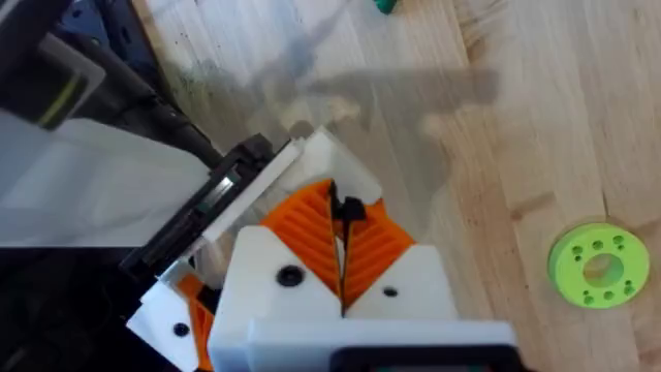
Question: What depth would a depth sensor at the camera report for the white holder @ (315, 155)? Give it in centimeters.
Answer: Depth: 20.9 cm.

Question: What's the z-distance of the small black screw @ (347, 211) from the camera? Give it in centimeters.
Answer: I'd estimate 17.6 cm.

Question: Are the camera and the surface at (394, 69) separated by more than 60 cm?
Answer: no

